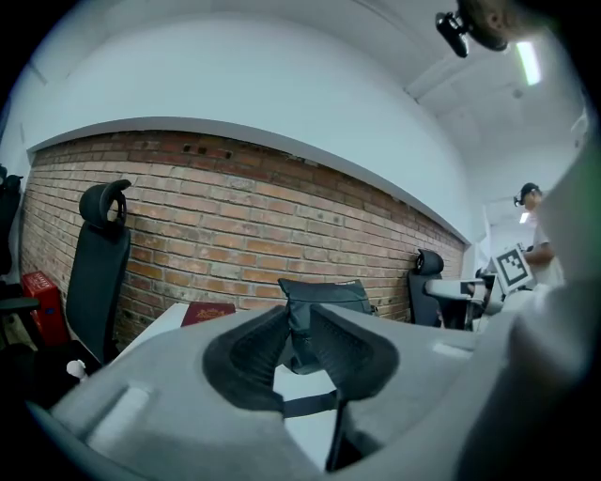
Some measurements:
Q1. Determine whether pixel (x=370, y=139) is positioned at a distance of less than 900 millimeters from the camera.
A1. Yes.

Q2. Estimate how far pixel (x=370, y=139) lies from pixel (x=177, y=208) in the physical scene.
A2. About 904 millimeters, straight-line.

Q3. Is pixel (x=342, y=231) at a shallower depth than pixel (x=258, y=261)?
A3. No.

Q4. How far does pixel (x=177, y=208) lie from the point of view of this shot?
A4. Looks like 443 millimeters.

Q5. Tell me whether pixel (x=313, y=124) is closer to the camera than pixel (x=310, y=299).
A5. No.

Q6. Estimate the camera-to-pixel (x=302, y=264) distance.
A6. 603 millimeters.

